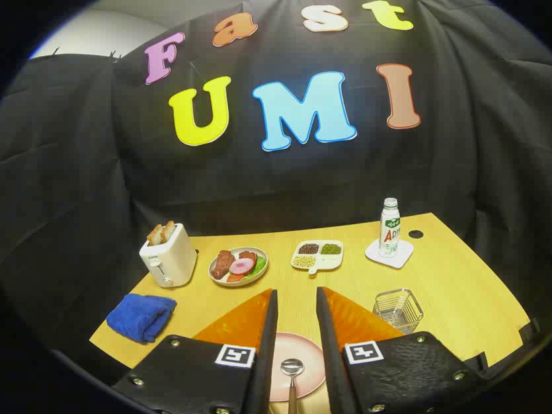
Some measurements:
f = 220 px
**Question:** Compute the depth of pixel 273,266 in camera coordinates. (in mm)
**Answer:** 665

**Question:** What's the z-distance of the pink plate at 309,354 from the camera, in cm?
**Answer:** 32

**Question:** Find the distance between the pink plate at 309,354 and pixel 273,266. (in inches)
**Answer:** 14

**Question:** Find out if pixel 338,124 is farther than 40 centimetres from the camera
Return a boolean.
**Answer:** true

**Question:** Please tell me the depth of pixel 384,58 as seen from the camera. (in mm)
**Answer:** 579

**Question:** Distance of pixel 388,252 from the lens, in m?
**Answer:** 0.57

